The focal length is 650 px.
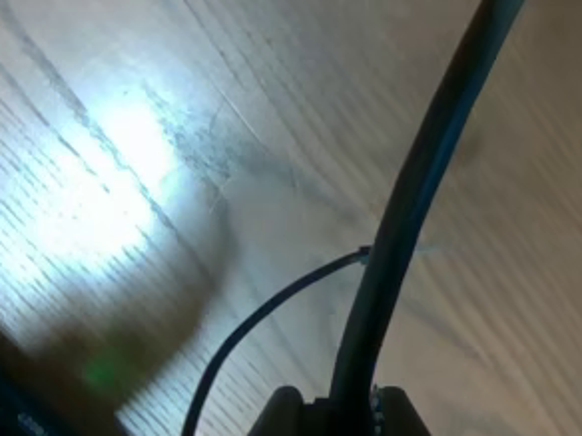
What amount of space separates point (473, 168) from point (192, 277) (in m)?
0.156

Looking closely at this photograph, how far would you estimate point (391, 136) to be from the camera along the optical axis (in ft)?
1.034

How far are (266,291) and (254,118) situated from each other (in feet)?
0.303

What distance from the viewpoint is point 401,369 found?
13.99 inches

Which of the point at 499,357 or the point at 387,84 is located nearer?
the point at 387,84

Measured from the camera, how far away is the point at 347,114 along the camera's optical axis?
31.4cm

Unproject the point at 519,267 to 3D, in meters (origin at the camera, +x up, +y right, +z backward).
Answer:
(-0.026, 0.119, -0.331)

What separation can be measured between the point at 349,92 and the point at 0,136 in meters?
0.175

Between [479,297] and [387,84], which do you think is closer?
[387,84]

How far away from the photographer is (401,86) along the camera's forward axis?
307 mm

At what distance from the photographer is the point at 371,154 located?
319 mm

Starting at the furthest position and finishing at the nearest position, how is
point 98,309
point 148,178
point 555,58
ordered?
point 98,309 > point 148,178 > point 555,58

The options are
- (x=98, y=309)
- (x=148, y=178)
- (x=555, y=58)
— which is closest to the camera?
(x=555, y=58)

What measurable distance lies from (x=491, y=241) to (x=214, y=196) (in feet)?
0.471

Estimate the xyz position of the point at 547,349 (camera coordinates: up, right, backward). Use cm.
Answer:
(-7.1, 13.9, -34.4)

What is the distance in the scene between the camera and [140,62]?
31.4 centimetres

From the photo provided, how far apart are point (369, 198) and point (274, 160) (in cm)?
5.2

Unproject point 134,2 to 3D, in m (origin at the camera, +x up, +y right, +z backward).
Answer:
(0.101, -0.073, -0.306)

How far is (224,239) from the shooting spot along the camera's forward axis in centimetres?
33.9

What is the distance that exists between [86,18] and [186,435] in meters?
0.231

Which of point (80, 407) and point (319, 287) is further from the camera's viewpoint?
point (80, 407)

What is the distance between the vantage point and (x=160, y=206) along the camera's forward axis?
336 mm

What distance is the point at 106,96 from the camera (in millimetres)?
321
